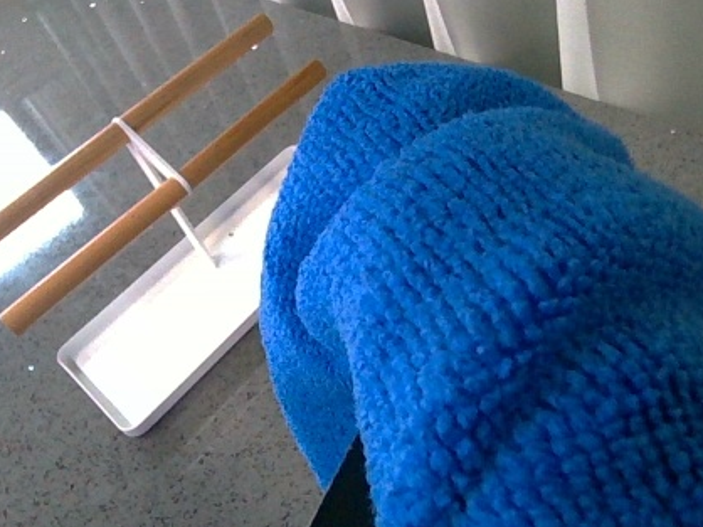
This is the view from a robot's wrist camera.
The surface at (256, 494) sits 36.9 cm from the camera.
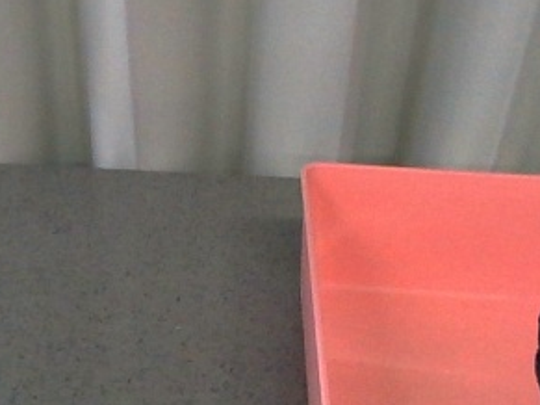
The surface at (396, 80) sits 70.7 cm from the camera.
